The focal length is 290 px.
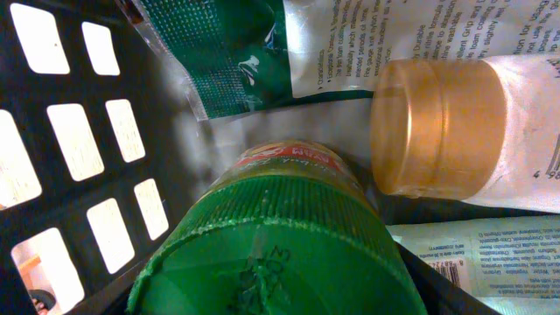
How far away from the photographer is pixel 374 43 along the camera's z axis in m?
0.098

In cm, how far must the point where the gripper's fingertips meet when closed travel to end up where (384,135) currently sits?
5.8

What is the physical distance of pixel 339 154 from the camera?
134 millimetres

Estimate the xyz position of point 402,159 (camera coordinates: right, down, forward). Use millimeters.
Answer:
(37, 0, 87)

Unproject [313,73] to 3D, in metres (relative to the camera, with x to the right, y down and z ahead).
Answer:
(0.013, -0.033, 0.109)

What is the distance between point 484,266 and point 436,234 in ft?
0.067

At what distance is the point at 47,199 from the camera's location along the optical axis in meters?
0.085

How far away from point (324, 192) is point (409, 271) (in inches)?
1.21

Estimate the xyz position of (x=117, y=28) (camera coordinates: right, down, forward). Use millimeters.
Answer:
(-69, -55, 118)

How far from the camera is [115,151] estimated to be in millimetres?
111

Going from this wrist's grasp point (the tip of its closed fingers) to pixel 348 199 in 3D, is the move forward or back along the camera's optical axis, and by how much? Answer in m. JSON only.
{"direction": "back", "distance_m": 0.019}

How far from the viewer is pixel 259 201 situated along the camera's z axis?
2.55 inches

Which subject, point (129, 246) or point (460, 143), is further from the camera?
point (129, 246)

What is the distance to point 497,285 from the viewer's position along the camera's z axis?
0.111 metres

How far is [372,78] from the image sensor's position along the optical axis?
11.3cm

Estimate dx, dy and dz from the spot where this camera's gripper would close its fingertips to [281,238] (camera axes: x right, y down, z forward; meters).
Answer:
(0.001, -0.017, -0.038)

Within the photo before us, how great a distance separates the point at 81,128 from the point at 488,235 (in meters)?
0.161

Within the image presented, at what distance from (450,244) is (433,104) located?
7.0 cm

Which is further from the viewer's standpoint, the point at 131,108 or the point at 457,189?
the point at 131,108

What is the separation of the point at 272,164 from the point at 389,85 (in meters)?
0.051

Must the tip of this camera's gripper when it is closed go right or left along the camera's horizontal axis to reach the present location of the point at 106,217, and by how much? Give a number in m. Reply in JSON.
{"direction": "left", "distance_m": 0.063}

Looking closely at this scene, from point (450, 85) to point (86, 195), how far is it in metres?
0.121

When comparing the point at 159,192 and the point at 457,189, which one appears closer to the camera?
the point at 457,189

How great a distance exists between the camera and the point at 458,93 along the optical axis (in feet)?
0.260

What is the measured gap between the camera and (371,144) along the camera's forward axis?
0.126 m
